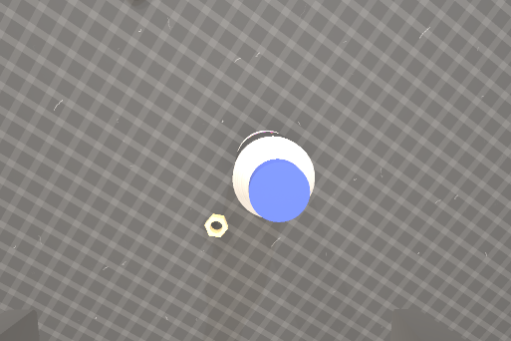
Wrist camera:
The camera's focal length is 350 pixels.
Forward gap along the gripper's pointing direction between gripper tips and the bottle?
0.070 m.
TCP to the spot at column 298, row 110, side/vertical/depth components?
Right by 0.047 m / up by 0.074 m / forward by 0.184 m.
Right or left: which way to slide the gripper toward the nut?
Left.
Does the bottle appear on the right-hand side relative to the gripper? Return a boolean.
True
